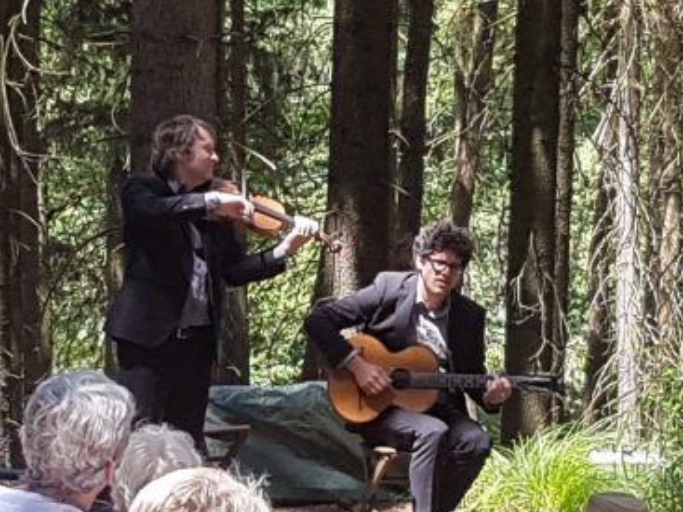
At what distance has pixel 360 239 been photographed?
9213 millimetres

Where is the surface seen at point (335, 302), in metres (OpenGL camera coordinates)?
(-0.03, -0.22, -7.28)

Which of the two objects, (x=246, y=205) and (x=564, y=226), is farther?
(x=564, y=226)

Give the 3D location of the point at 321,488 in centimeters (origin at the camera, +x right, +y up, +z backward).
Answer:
(-12, -130, -868)

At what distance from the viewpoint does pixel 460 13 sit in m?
14.8

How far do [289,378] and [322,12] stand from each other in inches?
234

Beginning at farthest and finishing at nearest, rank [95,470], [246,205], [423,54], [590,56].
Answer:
[590,56] → [423,54] → [246,205] → [95,470]

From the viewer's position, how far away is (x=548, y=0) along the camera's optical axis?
10.8m

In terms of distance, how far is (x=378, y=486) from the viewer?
26.3 feet

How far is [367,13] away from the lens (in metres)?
9.27

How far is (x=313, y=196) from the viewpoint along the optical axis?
19178 mm

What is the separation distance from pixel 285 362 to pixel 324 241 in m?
14.6

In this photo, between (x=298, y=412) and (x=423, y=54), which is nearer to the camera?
(x=298, y=412)

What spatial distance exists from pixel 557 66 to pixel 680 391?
2878mm

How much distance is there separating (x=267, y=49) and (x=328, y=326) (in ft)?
26.9

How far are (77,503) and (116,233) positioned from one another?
8902 mm

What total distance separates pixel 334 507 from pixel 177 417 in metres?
2.48

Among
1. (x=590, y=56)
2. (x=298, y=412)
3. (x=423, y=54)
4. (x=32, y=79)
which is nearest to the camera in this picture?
(x=298, y=412)

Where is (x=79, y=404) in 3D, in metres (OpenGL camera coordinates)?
(-0.58, -0.33, -3.42)

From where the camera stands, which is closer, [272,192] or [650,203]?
[650,203]

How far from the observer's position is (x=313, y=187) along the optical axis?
18.3m

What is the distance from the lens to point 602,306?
14856 millimetres

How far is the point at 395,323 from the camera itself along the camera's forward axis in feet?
24.1
